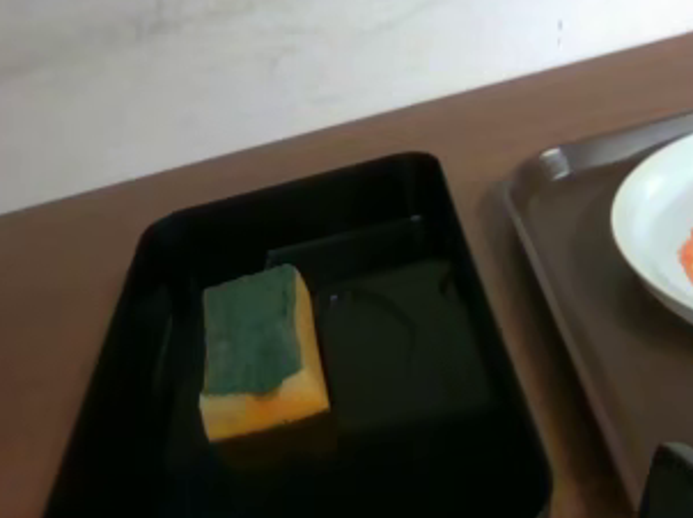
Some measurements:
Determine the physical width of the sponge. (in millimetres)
The sponge measures 53 mm across.
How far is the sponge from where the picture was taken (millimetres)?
The range from the camera to the sponge is 332 mm.
